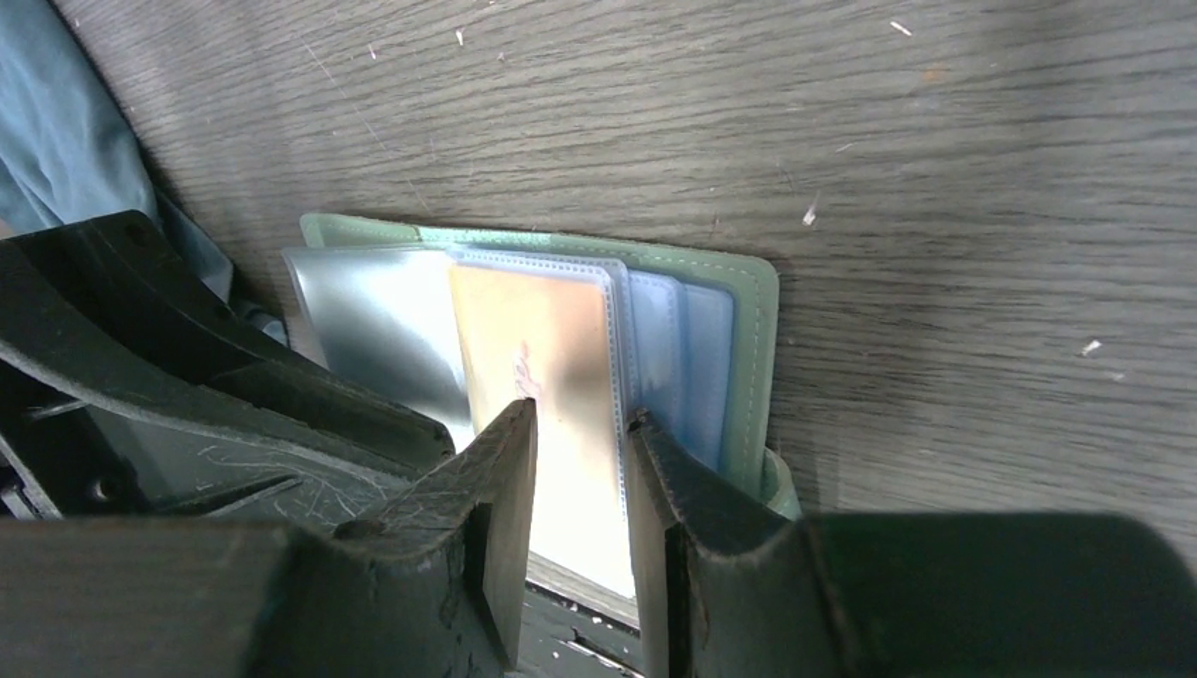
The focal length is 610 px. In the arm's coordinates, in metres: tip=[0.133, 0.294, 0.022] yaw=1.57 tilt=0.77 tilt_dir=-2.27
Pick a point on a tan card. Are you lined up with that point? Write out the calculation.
Tan card: pixel (530, 317)
Spot straight below the gripper: (589, 413)
Error right in the picture ~ -0.017 m
Error up in the picture ~ 0.022 m
Picture right, in the arm's axes = (cos(yaw), sin(yaw)) = (cos(1.57), sin(1.57)) = (0.001, 1.000)
Picture up, in the arm's axes = (-sin(yaw), cos(yaw)) = (-1.000, 0.001)
Move = error right * picture right + error up * picture up = -0.017 * (0.001, 1.000) + 0.022 * (-1.000, 0.001) = (-0.022, -0.017) m
New position = tip + move = (0.133, 0.294) + (-0.022, -0.017) = (0.111, 0.277) m
Length of the move = sqrt((-0.022)**2 + (-0.017)**2) = 0.028 m
Lined up (within 0.02 m)? 0.028 >= 0.02, so no
